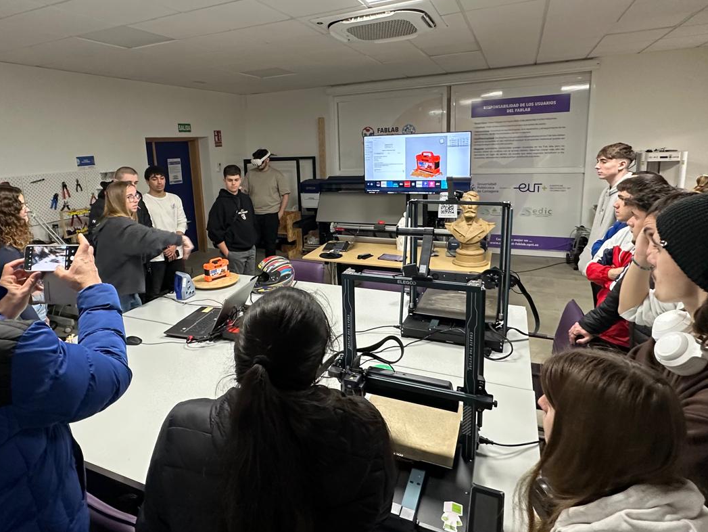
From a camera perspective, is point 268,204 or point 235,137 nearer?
point 268,204

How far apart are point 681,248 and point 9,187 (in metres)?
3.00

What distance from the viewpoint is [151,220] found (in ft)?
12.5

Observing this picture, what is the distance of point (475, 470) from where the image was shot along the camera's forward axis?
133cm

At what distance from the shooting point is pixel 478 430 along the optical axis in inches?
53.5

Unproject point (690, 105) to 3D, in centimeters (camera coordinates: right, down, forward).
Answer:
(410, -201, 525)

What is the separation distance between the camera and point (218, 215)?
4.03 metres

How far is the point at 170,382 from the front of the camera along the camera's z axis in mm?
1729

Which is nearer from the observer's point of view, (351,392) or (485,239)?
(351,392)

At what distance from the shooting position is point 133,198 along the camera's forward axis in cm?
279

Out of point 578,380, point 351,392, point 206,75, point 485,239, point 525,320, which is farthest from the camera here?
point 206,75

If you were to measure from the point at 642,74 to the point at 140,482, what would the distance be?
261 inches

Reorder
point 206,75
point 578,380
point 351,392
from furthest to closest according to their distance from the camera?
point 206,75 > point 351,392 > point 578,380

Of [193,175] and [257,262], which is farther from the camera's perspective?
[193,175]

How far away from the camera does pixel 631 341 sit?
5.82 ft

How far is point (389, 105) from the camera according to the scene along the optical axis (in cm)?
631

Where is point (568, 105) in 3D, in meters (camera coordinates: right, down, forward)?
(2.88, -2.21, 5.63)

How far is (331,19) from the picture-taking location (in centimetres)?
292

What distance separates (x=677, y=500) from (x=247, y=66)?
16.3 ft

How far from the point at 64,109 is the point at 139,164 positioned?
1.16 metres

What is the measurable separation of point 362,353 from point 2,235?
2.10m

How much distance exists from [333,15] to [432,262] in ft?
7.07

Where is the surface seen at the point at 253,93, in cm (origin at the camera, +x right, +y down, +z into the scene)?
(-181, -310, 682)
